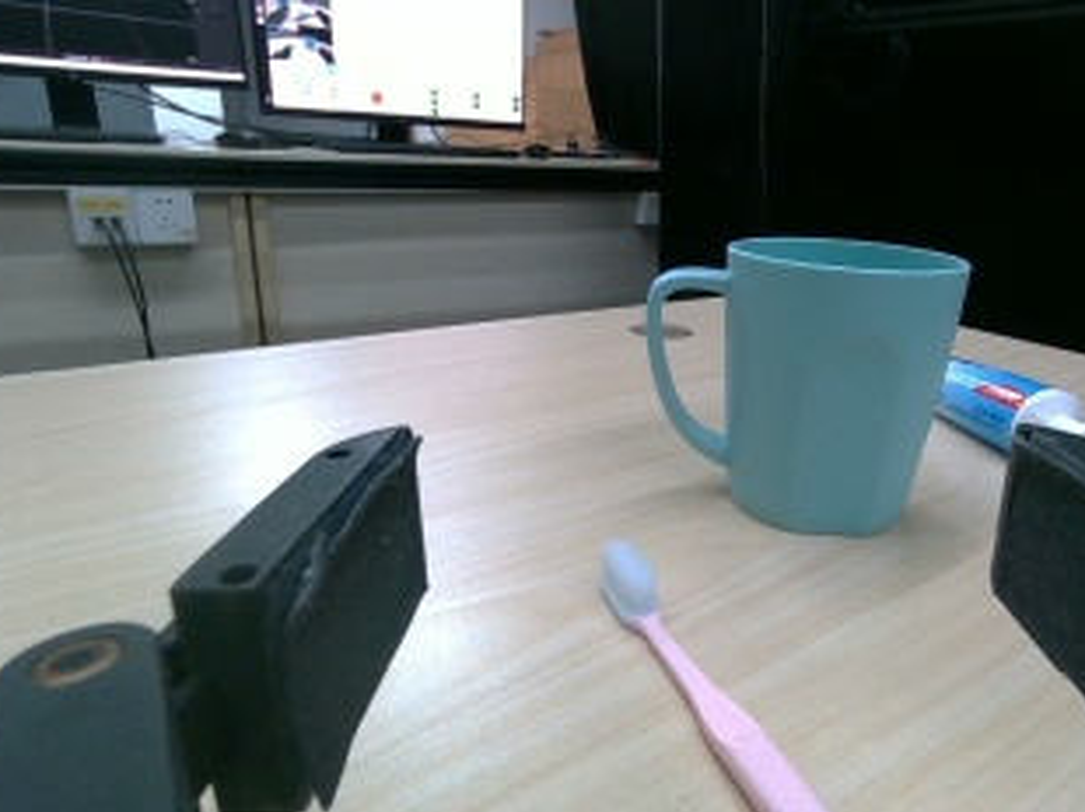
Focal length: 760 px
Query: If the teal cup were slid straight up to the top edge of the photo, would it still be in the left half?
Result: no
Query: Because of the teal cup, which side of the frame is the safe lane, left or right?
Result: left
